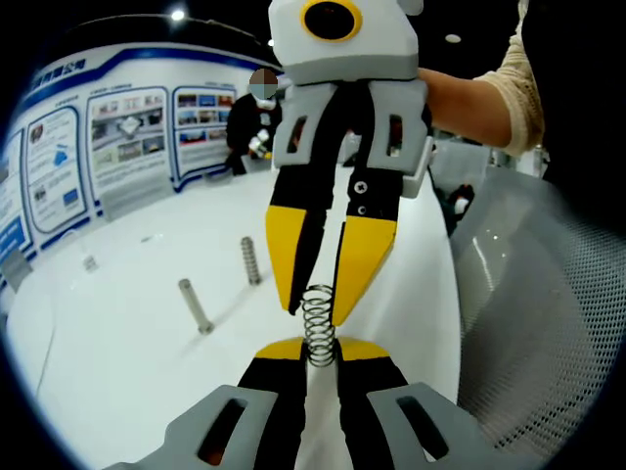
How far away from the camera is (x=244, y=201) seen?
619 millimetres

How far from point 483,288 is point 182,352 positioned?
0.343m

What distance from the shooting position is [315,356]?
97 millimetres

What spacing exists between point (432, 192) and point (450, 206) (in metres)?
0.343

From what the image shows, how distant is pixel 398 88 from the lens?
0.266 feet

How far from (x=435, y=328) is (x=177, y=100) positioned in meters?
2.629

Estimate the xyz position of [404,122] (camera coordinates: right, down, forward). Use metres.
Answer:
(0.041, -0.055, 0.080)

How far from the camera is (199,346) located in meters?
0.150

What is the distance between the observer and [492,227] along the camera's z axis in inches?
9.06

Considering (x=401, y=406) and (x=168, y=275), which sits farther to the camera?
(x=168, y=275)

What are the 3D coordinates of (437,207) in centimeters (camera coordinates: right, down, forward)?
(34.4, -9.3, 51.2)

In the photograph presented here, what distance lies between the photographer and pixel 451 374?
11.4 centimetres

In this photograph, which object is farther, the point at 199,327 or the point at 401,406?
the point at 199,327

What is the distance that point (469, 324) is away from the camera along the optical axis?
7.13 inches

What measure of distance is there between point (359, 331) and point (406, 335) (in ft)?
0.144

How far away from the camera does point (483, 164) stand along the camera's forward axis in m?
0.887
